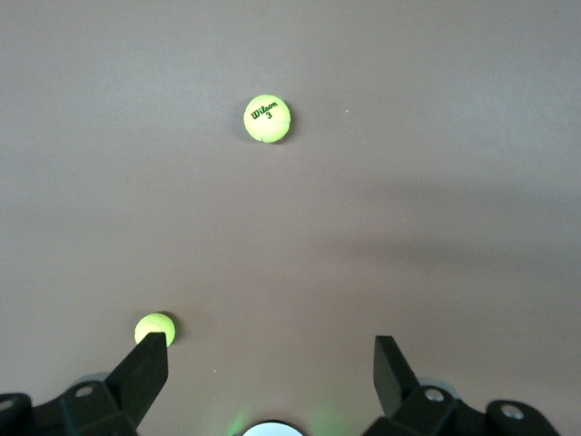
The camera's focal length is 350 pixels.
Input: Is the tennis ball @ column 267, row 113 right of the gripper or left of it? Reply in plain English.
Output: To grasp the tennis ball @ column 267, row 113, the jaws have to slide left.
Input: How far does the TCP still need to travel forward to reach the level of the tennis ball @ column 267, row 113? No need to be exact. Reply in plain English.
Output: Ignoring sideways offset, the tennis ball @ column 267, row 113 is ahead of the fingertips along the gripper's axis by 35 cm.
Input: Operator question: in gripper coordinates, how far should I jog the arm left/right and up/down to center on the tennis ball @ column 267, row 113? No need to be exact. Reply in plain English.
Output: Aligning the claw with the tennis ball @ column 267, row 113 in the gripper's frame takes 3 cm to the left and 18 cm up.
